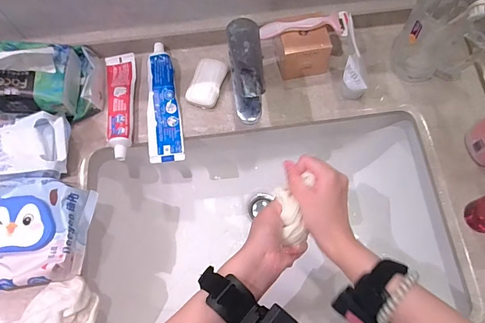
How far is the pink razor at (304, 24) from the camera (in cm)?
52.3
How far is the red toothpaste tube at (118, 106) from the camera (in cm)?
54.9
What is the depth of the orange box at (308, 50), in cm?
55.1
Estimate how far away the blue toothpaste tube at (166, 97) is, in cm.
54.9
